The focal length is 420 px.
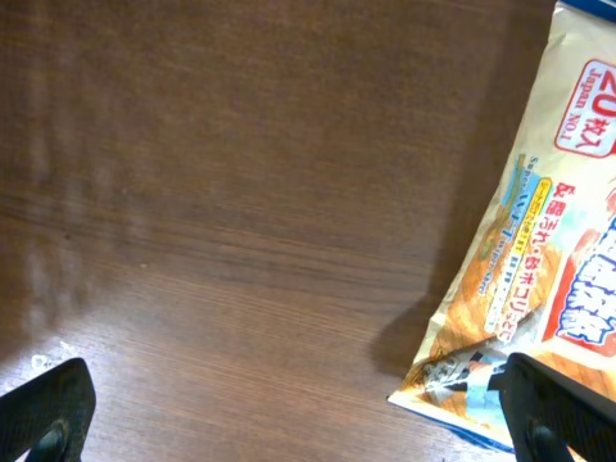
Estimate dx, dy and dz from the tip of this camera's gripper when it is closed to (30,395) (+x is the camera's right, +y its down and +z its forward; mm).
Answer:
(-47, -4, -22)

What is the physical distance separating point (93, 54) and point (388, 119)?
169 mm

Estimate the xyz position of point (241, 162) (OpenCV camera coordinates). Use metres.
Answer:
(-0.037, -0.039, 0.235)

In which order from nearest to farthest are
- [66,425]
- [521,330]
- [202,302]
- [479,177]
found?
[66,425]
[521,330]
[479,177]
[202,302]

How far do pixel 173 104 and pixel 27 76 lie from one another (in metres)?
0.09

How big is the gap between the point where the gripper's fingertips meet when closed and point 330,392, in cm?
17.7

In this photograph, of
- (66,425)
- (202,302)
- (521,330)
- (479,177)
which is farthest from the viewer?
(202,302)

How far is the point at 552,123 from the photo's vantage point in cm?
18.6

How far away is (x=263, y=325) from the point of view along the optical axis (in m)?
0.25

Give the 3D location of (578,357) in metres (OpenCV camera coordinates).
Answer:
(0.133, 0.062, 0.206)

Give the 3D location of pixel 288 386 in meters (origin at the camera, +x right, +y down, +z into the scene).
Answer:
(-0.013, 0.098, 0.261)

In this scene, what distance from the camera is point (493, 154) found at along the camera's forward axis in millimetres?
221

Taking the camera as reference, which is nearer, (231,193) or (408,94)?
(408,94)

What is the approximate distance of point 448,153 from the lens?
0.22 meters

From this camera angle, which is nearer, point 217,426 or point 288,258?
point 288,258

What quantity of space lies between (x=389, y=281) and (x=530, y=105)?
114 mm

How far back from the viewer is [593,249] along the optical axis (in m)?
0.19

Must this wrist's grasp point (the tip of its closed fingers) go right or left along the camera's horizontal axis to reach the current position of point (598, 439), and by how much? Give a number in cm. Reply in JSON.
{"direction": "right", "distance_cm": 5.0}

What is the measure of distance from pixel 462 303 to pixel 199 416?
0.18 m

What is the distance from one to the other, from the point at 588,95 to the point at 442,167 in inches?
2.78

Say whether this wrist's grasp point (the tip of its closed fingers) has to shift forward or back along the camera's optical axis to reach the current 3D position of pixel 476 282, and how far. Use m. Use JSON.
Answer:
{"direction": "forward", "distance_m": 0.116}

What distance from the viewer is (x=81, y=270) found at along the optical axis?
25.9 cm

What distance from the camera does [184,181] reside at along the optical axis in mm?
241

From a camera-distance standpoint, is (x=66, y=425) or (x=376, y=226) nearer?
(x=66, y=425)

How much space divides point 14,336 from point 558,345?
32.9 cm

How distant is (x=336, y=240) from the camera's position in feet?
0.78

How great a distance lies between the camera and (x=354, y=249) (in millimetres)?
239
